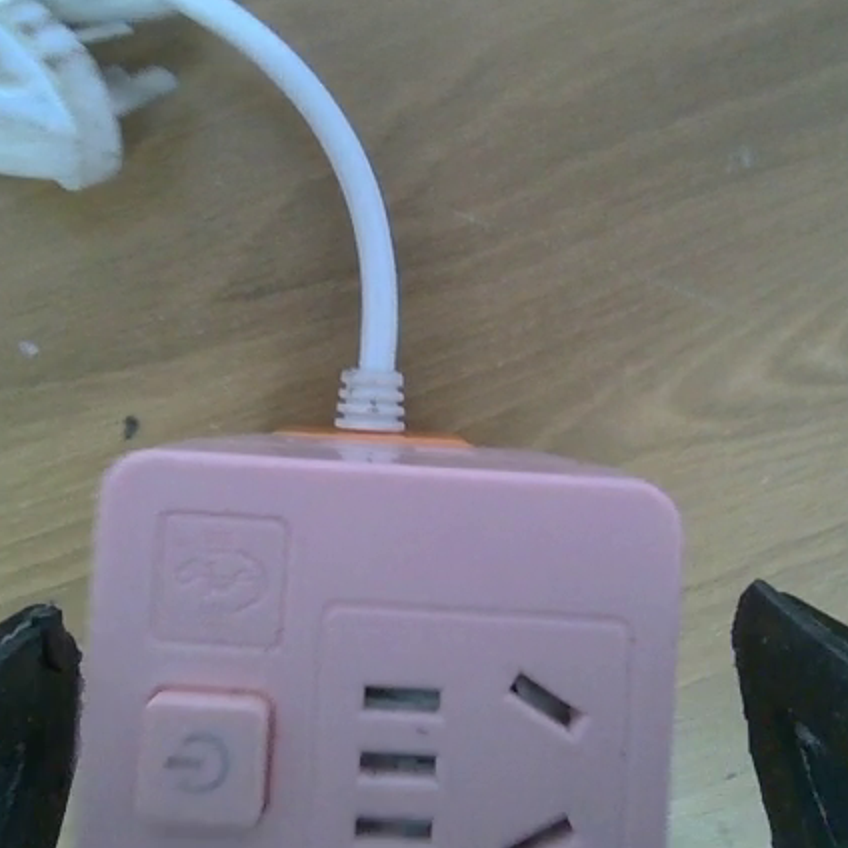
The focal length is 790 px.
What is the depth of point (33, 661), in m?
0.079
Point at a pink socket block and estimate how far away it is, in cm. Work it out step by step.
Location: (365, 643)
Edge pixels: (89, 644), (675, 644)
Apparent span = 675 - 89 = 586 px
True span: about 5.8 cm
Distance = focal length * true span / apparent span = 790 * 5.8 / 586 = 7.8 cm
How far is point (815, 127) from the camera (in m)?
0.172
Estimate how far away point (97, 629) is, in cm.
7.6
